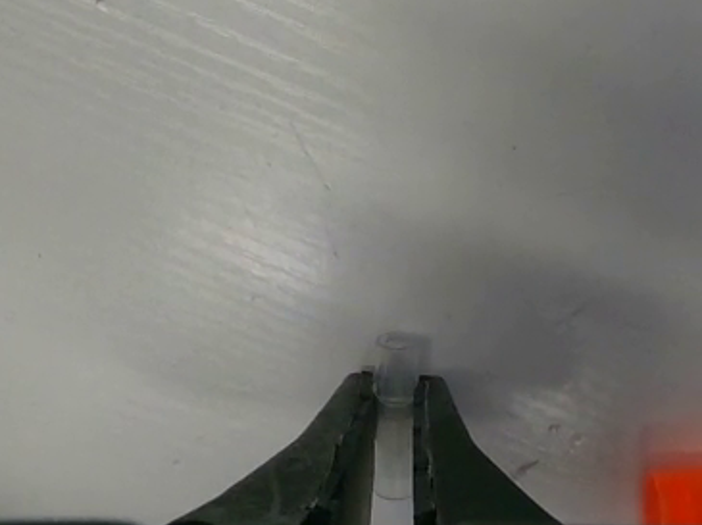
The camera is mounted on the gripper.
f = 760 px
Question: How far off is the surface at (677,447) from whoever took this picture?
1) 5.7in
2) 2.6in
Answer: 1)

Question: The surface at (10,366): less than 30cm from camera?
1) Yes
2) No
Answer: 1)

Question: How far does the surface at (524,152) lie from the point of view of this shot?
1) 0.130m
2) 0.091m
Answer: 1)

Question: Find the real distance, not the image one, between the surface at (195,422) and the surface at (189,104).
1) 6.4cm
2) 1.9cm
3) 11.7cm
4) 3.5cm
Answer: 1)

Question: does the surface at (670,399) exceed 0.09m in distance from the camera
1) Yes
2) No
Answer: 1)

